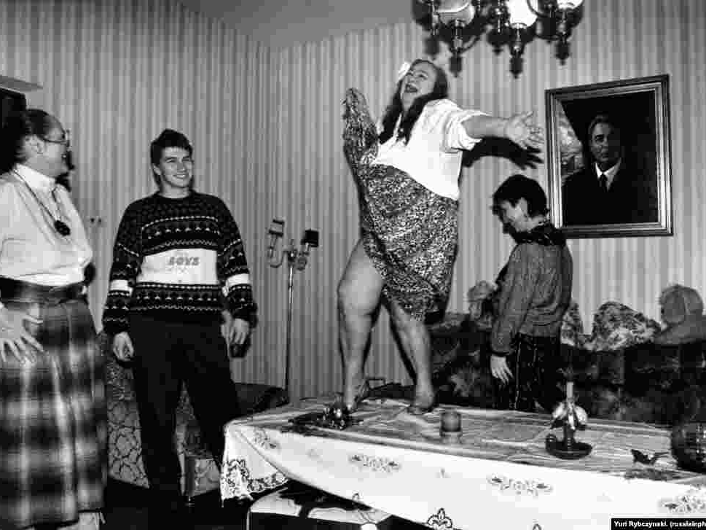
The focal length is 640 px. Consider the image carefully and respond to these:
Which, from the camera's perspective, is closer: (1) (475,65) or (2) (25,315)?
(2) (25,315)

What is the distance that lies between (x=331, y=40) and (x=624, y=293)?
8.92 feet

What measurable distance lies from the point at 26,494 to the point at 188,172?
4.57ft

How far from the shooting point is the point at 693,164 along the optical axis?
11.4 feet

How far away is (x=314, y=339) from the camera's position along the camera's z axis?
467 cm

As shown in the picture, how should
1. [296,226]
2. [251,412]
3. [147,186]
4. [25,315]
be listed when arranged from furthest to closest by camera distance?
[296,226] → [147,186] → [251,412] → [25,315]

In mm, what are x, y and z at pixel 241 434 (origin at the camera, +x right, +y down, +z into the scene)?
(-364, 555, 2089)

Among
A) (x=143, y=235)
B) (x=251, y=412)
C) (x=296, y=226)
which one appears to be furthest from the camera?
(x=296, y=226)

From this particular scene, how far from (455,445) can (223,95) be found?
3.36 meters

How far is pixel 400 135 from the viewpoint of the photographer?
2.19 metres

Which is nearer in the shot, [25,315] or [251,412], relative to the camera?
[25,315]

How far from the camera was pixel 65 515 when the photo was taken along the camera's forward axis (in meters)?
2.06

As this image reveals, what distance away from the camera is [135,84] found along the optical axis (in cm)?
377

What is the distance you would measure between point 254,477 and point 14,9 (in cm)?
260

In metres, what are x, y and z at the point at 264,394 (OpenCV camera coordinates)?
(-0.46, 0.67, 3.34)

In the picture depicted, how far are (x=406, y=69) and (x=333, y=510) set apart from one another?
153 cm

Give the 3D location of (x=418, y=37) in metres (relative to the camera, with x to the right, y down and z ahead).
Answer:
(0.44, -1.54, 4.31)

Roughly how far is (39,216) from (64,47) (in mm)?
1660

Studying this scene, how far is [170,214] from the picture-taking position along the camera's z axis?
2.73 metres

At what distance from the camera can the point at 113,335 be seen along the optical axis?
8.80ft

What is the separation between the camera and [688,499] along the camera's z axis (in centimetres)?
134

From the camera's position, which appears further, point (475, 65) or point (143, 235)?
point (475, 65)

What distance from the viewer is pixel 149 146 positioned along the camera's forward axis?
3.87 metres
